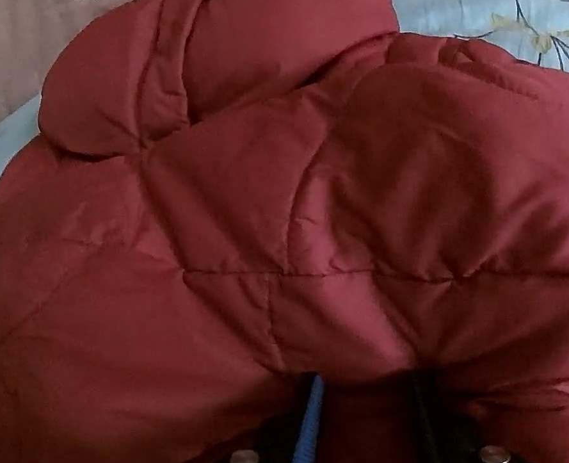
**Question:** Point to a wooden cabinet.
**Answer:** not in the image

